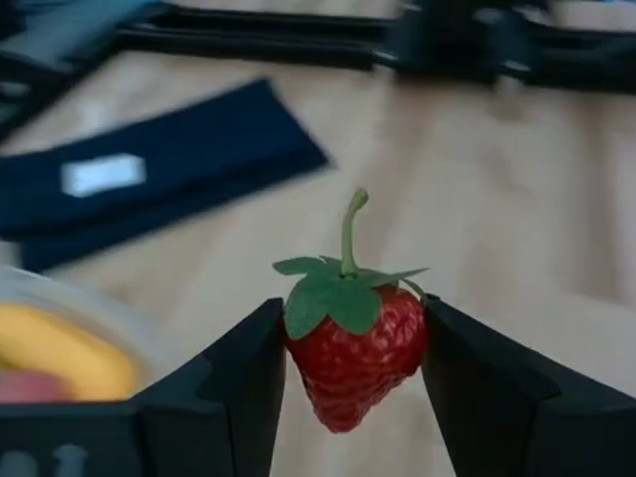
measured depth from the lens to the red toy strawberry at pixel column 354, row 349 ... 8.8 centimeters
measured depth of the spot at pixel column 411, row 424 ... 19.6 centimeters
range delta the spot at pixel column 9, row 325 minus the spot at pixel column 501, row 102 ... -16.3 centimeters
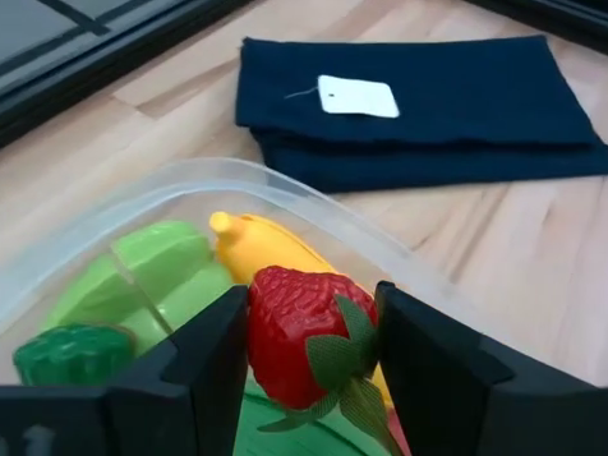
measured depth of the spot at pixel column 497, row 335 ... 19.8 centimeters
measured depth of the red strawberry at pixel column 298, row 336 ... 8.8 centimeters
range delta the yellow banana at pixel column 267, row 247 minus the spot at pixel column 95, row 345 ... 4.5 centimeters
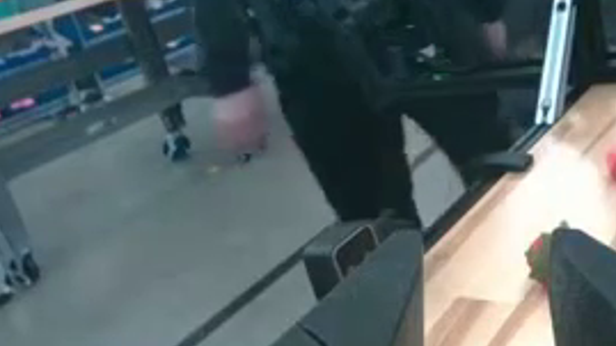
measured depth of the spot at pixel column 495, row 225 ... 54.9 centimeters
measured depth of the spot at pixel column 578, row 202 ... 54.2 centimeters
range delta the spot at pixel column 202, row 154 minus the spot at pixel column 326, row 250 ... 359.2 centimeters
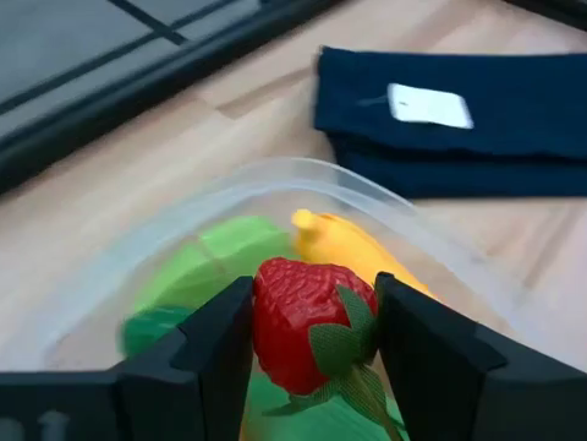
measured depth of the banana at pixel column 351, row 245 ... 15.9 centimeters
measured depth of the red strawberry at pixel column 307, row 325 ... 8.8 centimeters
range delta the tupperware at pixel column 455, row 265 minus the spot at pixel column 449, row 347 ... 14.1 centimeters
